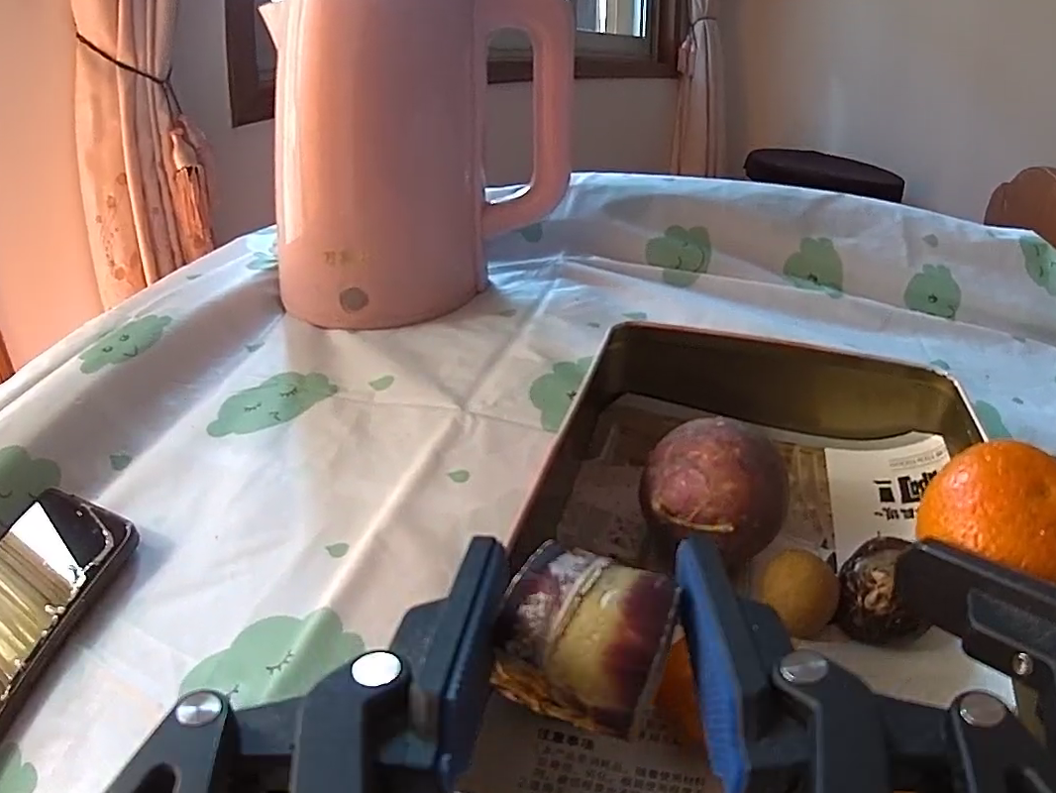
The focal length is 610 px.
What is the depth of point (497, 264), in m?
0.427
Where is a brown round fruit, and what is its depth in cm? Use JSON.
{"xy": [715, 481], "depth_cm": 17.3}
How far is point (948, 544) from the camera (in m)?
0.105
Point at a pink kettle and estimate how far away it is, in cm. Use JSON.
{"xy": [385, 212], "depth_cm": 31.8}
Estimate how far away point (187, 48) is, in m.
0.666
